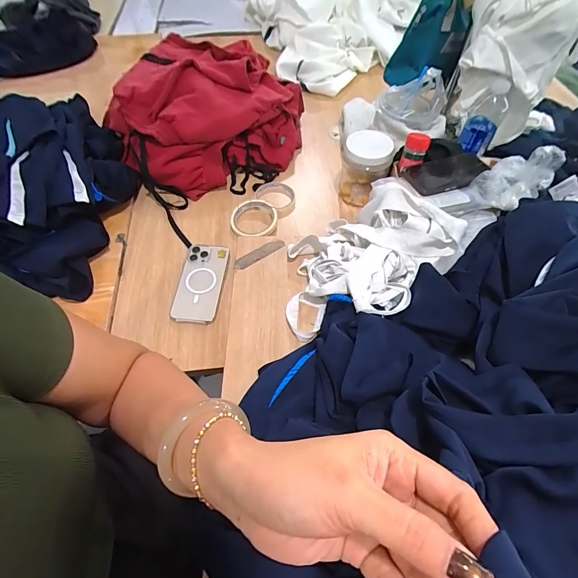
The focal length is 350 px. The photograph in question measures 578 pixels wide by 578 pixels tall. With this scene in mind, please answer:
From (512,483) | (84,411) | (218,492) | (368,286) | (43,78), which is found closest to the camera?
(218,492)

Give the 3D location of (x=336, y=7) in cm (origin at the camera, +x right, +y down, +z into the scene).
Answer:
(14.5, -86.6, 108.1)

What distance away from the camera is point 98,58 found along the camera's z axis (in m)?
1.05

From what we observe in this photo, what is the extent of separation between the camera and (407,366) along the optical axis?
0.41 m

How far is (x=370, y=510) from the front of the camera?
0.15 metres

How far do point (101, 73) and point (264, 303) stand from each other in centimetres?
97.9

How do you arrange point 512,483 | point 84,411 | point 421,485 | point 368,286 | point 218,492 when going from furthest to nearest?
1. point 368,286
2. point 84,411
3. point 512,483
4. point 218,492
5. point 421,485

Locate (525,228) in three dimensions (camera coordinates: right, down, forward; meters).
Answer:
(0.286, -0.074, 0.425)

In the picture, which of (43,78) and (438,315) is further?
(43,78)

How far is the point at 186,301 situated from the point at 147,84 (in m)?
0.48

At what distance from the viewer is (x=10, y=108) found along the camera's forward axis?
2.608ft

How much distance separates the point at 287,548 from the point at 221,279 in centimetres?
49.0

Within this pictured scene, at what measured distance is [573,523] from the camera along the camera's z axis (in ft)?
0.78

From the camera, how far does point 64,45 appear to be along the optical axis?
3.367 ft

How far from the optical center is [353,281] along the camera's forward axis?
1.755 feet

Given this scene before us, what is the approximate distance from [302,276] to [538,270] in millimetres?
327

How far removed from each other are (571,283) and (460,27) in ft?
2.01

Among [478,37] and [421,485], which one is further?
[478,37]

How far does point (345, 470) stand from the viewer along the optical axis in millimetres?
170

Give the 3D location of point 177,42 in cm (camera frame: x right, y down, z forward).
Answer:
(-25.7, -56.8, 81.1)

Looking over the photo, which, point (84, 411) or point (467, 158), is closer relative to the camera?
point (84, 411)

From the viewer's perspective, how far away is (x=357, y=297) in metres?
0.51

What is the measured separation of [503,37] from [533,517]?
0.72 meters
